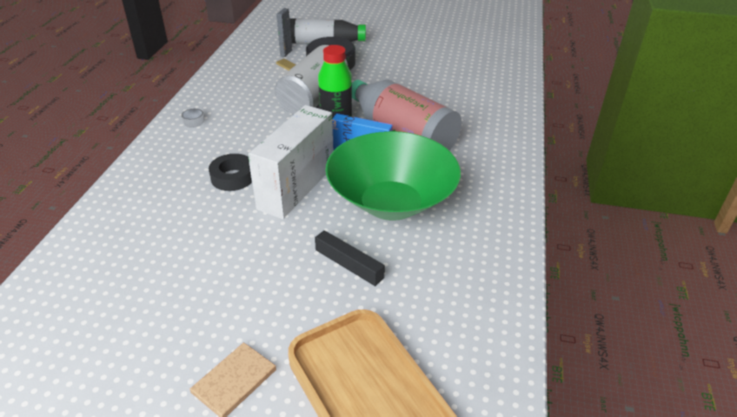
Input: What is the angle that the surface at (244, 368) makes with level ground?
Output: ~0 deg
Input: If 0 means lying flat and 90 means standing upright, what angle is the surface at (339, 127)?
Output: ~90 deg
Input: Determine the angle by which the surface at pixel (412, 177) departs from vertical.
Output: ~42 deg
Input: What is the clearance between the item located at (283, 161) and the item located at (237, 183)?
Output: ~1.4 inches
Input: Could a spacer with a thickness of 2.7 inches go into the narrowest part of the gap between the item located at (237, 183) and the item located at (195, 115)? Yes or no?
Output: yes
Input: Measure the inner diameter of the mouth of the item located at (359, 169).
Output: ~6.3 inches
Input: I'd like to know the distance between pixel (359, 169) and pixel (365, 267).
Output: ~6.7 inches
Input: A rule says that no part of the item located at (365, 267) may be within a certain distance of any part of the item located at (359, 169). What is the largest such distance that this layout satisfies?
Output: ~1.6 inches
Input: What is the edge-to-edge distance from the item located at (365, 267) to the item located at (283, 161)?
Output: ~2.6 inches
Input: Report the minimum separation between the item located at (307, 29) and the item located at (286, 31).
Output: ~0.4 inches
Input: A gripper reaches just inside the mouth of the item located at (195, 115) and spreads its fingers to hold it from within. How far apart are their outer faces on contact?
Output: ~1.1 inches
